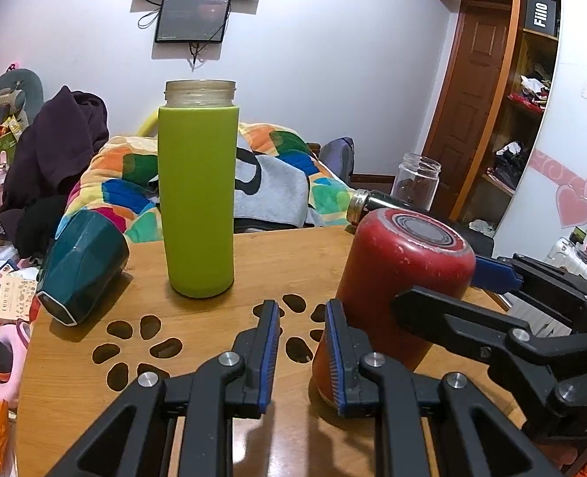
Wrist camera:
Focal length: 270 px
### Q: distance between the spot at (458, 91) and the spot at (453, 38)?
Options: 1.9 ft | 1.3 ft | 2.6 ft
1.9 ft

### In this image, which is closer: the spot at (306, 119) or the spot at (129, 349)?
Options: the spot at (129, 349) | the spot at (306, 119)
the spot at (129, 349)

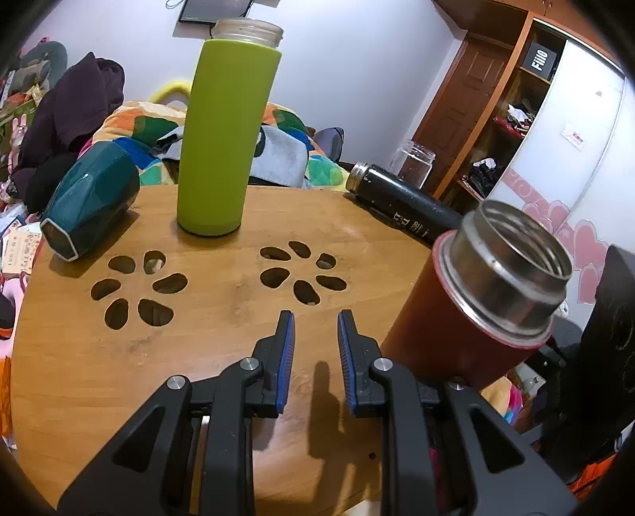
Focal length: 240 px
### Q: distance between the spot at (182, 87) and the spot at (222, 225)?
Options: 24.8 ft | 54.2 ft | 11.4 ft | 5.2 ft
5.2 ft

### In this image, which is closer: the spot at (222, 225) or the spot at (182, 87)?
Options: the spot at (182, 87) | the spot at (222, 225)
the spot at (222, 225)

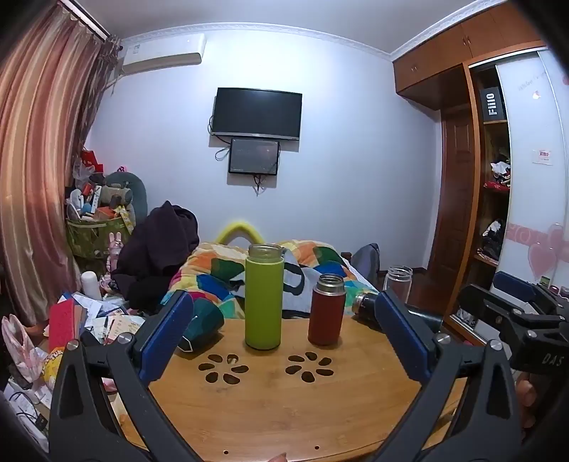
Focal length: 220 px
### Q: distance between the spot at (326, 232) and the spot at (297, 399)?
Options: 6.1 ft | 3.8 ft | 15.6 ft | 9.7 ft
6.1 ft

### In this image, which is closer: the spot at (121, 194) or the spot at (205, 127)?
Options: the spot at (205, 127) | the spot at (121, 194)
the spot at (121, 194)

